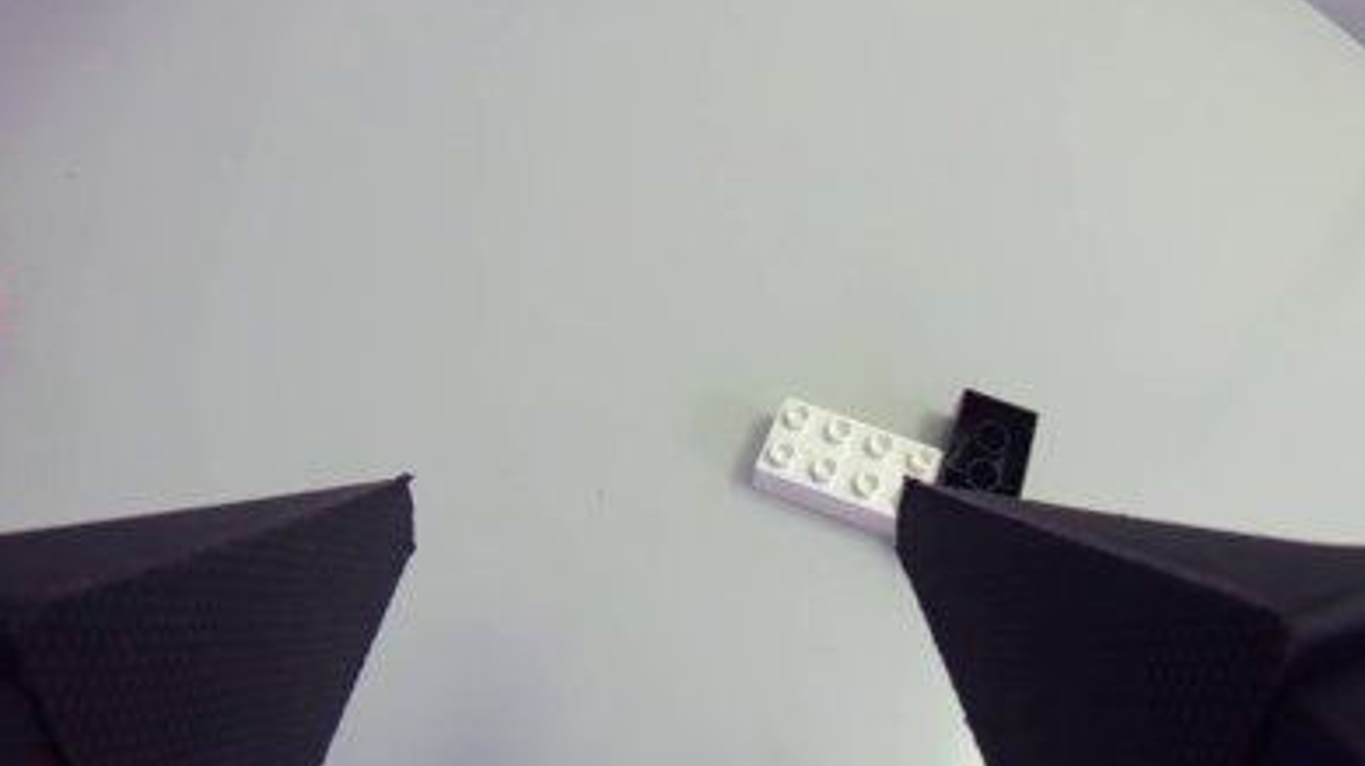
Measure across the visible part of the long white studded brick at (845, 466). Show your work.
Real span ≈ 3.6 cm
Opposite edges: (826, 517), (863, 422)
Apparent span = √((863 - 826)² + (517 - 422)²) = 102 px
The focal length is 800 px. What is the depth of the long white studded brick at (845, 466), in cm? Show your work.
Depth = focal length · real span / apparent span = 800 · 3.6 / 102 = 28.2 cm
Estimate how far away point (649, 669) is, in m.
0.251
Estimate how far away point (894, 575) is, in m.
0.266
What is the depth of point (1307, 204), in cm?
35.9
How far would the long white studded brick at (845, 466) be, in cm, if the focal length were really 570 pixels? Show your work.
Depth = focal length · real span / apparent span = 570 · 3.6 / 102 = 20.1 cm
